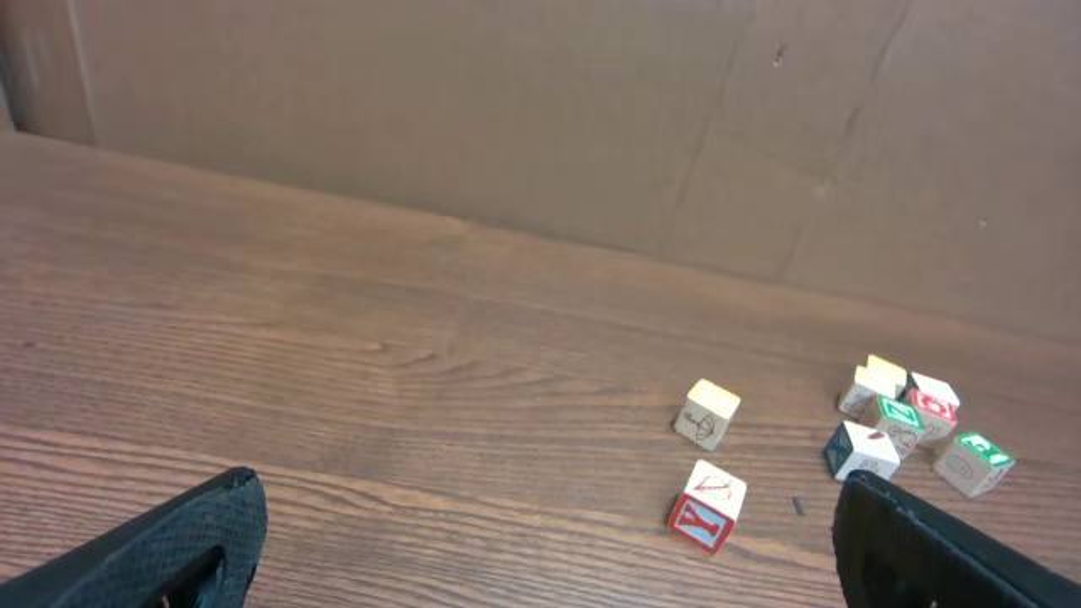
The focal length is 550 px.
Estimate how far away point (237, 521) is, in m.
0.081
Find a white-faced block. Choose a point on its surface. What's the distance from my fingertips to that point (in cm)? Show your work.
Where the fingertips would meet: at (537, 499), depth ≈ 9.5 cm
White-faced block: at (973, 463), depth ≈ 37.7 cm
Forward = object depth - fingertip depth = 37.7 - 9.5 = 28.2 cm
Right of the fingertips ≈ 30.0 cm
Down from the fingertips ≈ 7.6 cm
Straight-line distance = √(forward² + right² + down²) = √(28.2² + 30.0² + 7.6²) = 41.9 cm
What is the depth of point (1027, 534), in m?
0.349
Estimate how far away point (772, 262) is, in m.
0.625
